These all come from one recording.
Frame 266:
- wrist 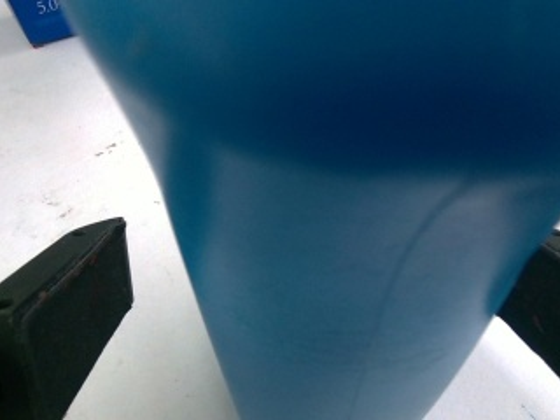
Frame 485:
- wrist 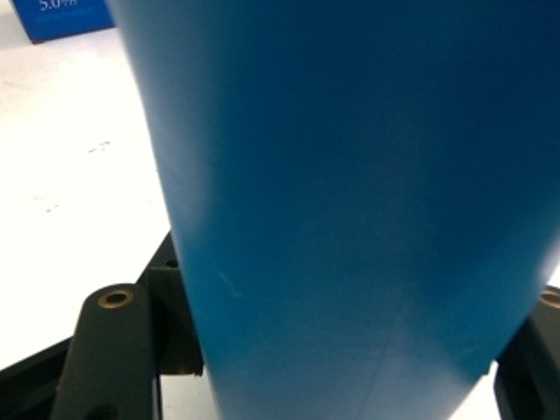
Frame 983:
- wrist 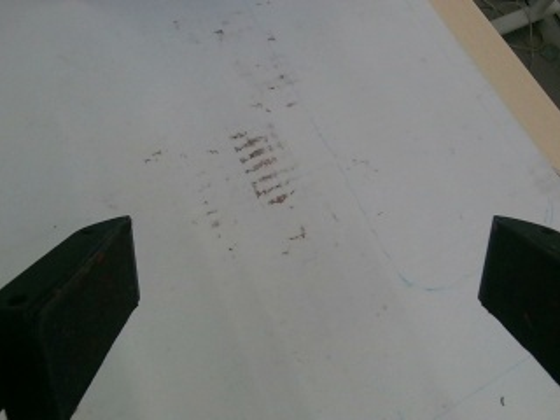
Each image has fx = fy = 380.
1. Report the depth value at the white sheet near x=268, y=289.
27.9 cm
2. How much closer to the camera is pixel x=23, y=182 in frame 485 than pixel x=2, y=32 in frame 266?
16.0 cm
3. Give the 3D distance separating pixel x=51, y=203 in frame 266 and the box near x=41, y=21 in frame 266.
22.1 cm
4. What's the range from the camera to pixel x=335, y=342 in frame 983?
27.3 cm
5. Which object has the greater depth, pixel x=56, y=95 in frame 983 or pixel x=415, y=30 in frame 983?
pixel x=415, y=30 in frame 983
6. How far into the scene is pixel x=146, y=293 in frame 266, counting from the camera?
18.3 cm
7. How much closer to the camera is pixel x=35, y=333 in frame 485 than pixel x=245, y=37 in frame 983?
21.0 cm
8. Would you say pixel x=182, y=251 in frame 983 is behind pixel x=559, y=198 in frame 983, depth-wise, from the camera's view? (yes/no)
no
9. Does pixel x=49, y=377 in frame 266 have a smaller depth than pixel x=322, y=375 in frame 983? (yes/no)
yes
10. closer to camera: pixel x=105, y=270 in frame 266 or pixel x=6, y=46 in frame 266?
pixel x=105, y=270 in frame 266
